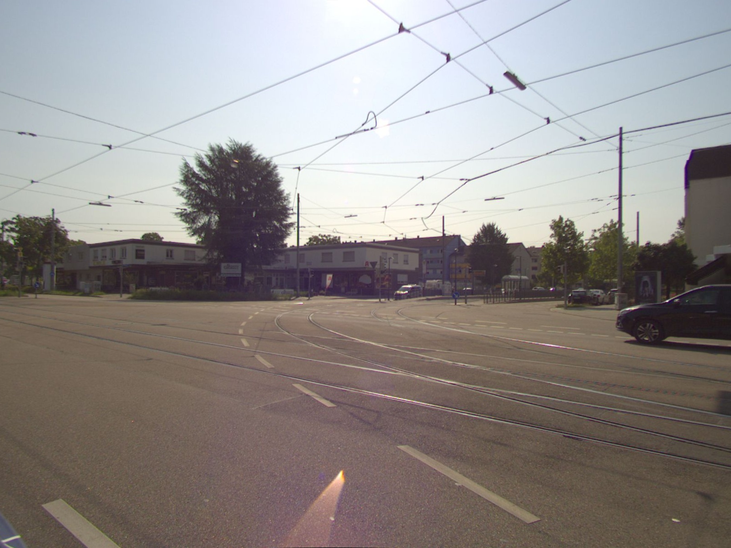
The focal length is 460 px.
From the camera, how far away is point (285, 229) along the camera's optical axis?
57743 mm

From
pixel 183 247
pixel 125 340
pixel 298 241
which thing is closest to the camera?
pixel 125 340

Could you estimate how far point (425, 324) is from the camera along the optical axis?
1919 centimetres

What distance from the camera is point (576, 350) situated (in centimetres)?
1149

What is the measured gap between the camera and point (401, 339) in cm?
1313

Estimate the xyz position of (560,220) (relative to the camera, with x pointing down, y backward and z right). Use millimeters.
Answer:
(-4422, -40002, 16510)

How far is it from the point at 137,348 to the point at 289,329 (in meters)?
6.04

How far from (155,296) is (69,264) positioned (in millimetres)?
37501

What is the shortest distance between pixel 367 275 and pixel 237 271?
60.5ft

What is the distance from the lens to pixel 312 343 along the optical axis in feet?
39.1

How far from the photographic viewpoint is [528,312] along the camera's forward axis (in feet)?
105

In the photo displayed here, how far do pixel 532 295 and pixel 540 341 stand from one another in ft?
133

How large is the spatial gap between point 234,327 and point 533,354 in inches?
400

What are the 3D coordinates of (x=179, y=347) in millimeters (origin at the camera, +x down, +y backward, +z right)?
(1712, -10612, -4442)

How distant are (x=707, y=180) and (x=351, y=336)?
37857 millimetres

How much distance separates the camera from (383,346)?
11623 millimetres

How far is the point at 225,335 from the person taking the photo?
13.4 metres

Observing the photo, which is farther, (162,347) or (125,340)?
(125,340)

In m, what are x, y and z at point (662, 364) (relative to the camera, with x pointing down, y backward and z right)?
(1.76, -9.51, 5.89)

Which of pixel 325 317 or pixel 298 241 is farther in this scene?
pixel 298 241

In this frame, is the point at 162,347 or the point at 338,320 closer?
the point at 162,347

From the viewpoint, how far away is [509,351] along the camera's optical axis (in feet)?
36.6

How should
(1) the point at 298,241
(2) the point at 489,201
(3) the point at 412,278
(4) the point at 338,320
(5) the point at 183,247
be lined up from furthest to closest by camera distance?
1. (3) the point at 412,278
2. (5) the point at 183,247
3. (1) the point at 298,241
4. (2) the point at 489,201
5. (4) the point at 338,320
